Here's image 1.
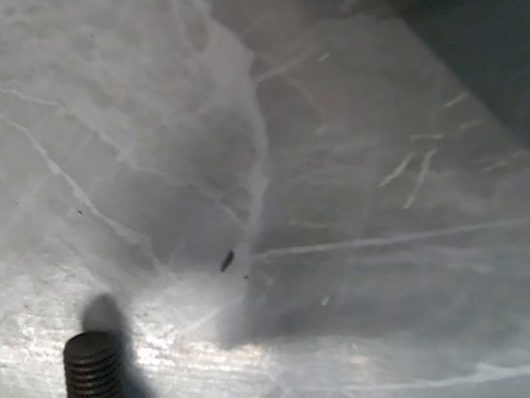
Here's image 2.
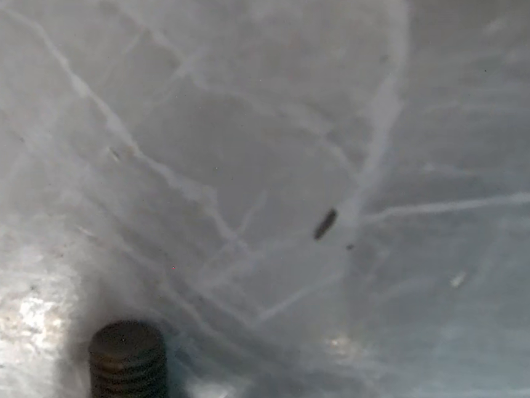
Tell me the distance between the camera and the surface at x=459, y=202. ~0.086 m
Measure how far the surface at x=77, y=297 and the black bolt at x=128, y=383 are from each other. ~0.021 m
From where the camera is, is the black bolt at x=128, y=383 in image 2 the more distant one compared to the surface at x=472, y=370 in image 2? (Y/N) N
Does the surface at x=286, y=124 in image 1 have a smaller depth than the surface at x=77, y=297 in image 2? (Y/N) N
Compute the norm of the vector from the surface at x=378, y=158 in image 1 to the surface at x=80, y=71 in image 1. ~0.071 m
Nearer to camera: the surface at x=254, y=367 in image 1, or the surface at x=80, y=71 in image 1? the surface at x=80, y=71 in image 1
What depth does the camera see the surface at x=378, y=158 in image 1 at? ~0.106 m
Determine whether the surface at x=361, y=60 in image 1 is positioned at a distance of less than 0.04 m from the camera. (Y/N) N
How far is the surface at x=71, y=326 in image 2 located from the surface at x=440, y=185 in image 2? ~0.075 m
